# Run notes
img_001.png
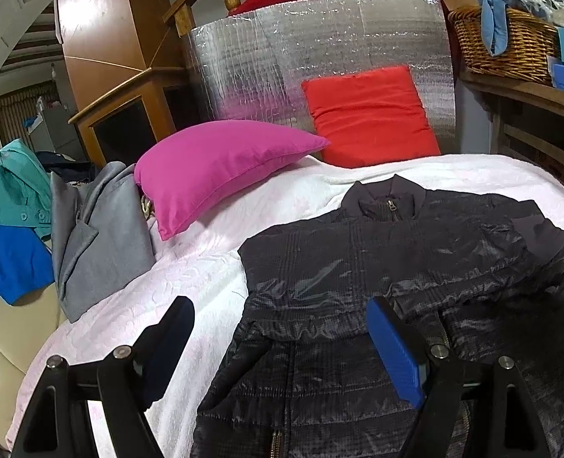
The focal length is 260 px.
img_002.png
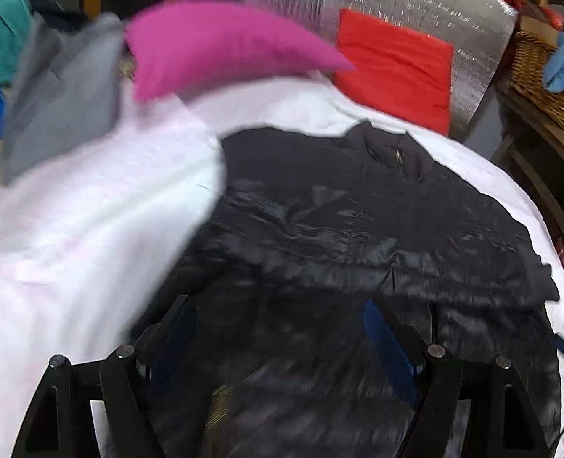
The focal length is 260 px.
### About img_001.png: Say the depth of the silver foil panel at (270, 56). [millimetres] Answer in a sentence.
The distance between the lens and the silver foil panel at (270, 56) is 790 mm.

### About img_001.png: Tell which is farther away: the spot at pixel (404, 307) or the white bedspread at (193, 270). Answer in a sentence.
Out of the spot at pixel (404, 307) and the white bedspread at (193, 270), the one further from the camera is the white bedspread at (193, 270).

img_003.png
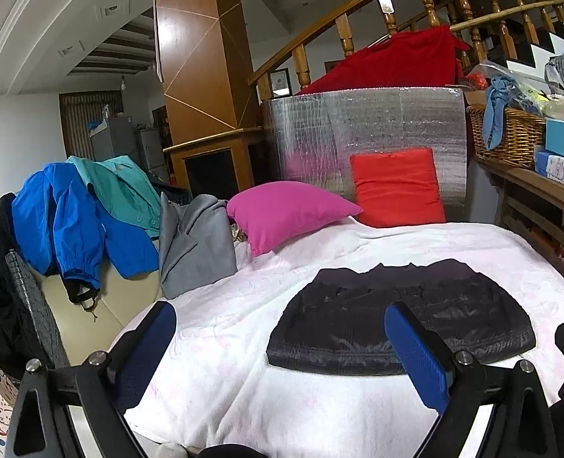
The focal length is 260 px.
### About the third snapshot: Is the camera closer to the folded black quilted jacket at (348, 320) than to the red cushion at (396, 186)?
Yes

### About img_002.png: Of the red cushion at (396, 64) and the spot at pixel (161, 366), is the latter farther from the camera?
No

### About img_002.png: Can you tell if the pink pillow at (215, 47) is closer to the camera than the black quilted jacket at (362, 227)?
No

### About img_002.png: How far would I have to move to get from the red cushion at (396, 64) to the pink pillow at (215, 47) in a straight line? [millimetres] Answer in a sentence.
Measured in 3D, the distance from the red cushion at (396, 64) to the pink pillow at (215, 47) is 581 mm.

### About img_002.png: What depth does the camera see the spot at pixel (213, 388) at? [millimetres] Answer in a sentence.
The spot at pixel (213, 388) has a depth from the camera of 149 mm.

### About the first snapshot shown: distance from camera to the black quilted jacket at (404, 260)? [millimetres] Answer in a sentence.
The photo places the black quilted jacket at (404, 260) at a depth of 277 mm.

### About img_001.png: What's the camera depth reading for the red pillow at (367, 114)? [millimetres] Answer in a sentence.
Seen from the camera, the red pillow at (367, 114) lies at a depth of 740 mm.

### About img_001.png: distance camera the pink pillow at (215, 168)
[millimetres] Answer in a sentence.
Along the camera's viewing axis, the pink pillow at (215, 168) is 458 mm out.

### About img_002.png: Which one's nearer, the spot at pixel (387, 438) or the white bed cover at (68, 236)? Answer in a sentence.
Depth-wise, of the spot at pixel (387, 438) and the white bed cover at (68, 236), the nearer is the spot at pixel (387, 438).

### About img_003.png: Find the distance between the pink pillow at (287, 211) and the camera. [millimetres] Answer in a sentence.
The z-distance from the camera to the pink pillow at (287, 211) is 807 mm.

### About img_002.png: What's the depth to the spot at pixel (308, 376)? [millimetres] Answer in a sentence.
Looking through the camera, the spot at pixel (308, 376) is about 165 mm away.

